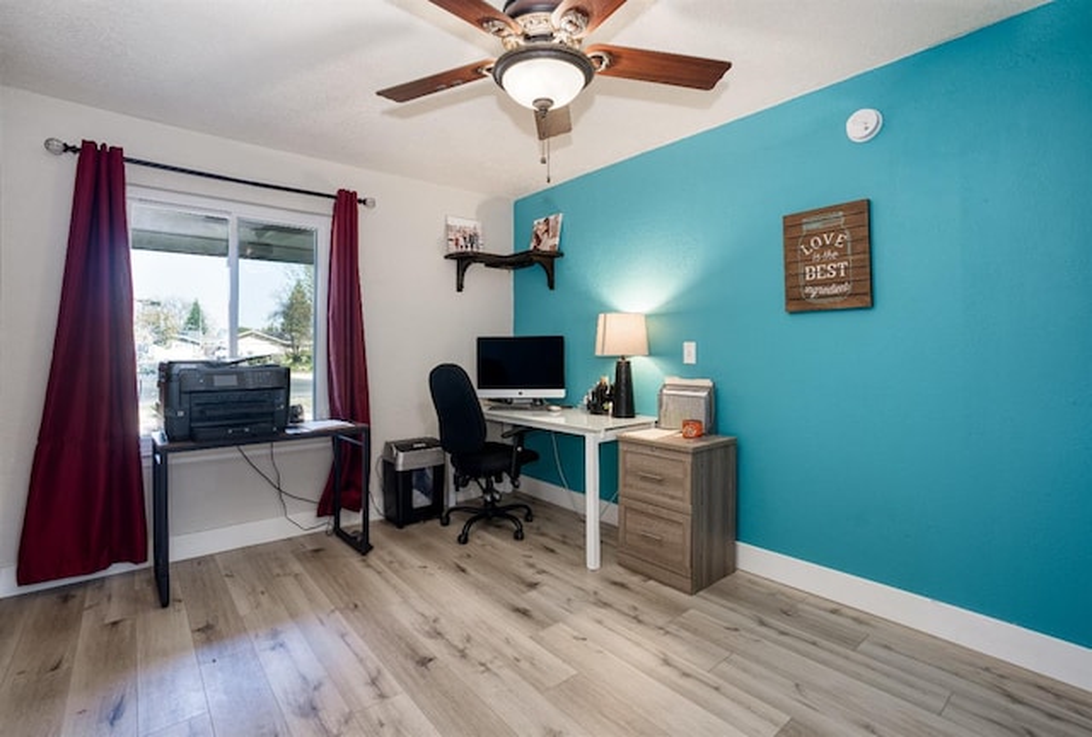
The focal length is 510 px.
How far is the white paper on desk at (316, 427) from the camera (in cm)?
293.4
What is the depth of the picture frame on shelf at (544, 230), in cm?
395.2
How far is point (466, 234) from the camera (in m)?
3.967
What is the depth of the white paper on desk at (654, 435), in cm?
278.8
